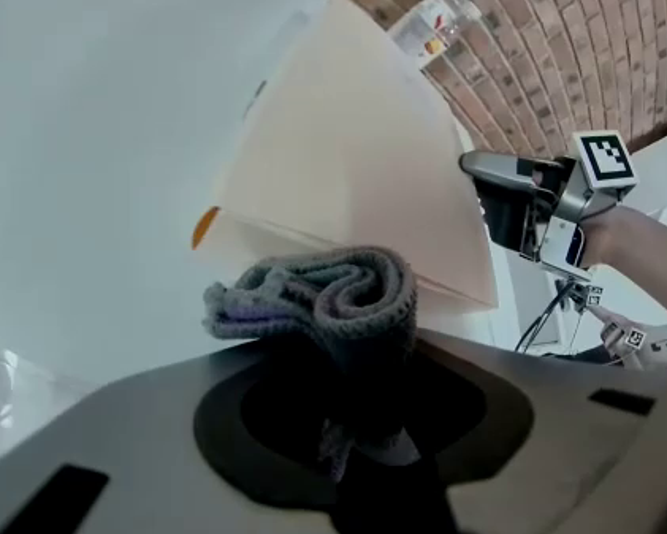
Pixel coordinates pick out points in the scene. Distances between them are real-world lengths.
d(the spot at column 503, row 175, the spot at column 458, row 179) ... 47 millimetres
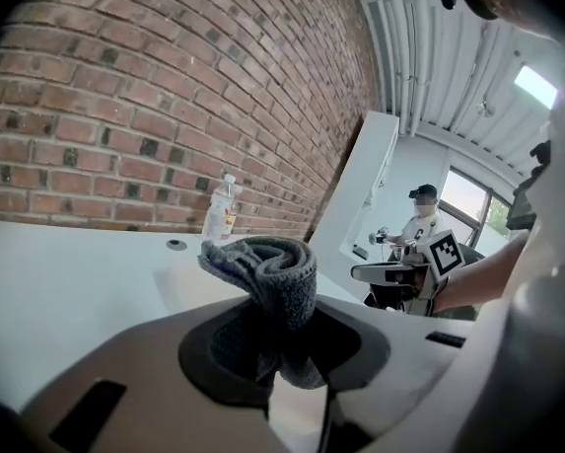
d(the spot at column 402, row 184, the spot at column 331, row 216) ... 1554 millimetres
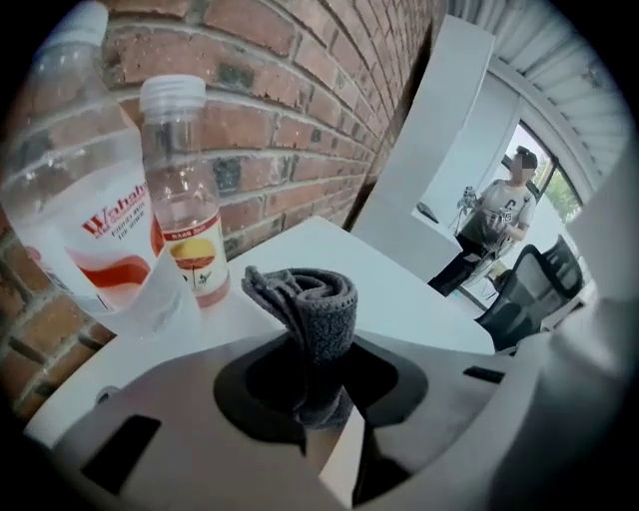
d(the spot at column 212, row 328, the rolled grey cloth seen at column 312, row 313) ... 136 millimetres
